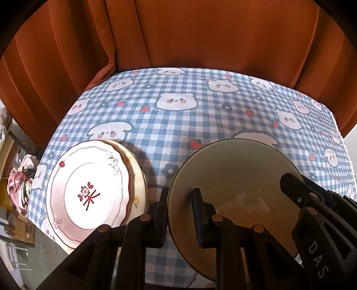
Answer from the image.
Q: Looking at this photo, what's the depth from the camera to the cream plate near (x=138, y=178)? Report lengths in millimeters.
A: 178 millimeters
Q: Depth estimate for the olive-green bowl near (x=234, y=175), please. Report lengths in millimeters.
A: 134 millimeters
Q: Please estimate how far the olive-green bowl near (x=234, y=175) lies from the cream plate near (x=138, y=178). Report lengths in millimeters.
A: 121 millimeters
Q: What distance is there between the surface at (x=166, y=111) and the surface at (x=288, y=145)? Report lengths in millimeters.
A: 308 millimeters
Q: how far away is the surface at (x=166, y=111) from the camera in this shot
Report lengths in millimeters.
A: 304 millimeters
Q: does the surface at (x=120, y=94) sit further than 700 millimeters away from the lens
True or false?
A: False
